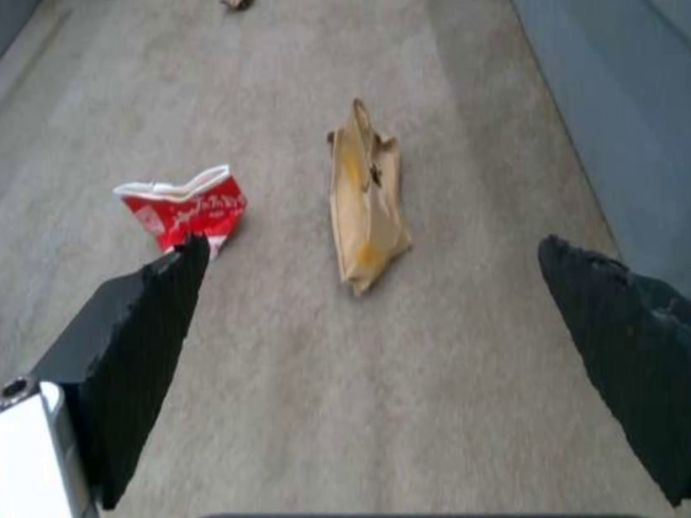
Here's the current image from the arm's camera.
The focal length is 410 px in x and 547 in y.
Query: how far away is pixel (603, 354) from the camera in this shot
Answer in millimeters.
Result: ~98 millimeters
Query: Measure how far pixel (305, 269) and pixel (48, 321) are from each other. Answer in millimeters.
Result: ~355 millimeters
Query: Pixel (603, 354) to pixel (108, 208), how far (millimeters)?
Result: ~691 millimeters
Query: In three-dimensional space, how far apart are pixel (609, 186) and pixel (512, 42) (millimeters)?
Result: ~276 millimeters
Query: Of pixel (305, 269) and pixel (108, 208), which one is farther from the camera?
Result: Pixel (108, 208)
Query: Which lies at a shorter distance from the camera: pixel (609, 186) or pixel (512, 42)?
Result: Pixel (609, 186)
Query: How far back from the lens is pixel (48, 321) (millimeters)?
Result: ~536 millimeters
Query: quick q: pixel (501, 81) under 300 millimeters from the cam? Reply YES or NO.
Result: NO
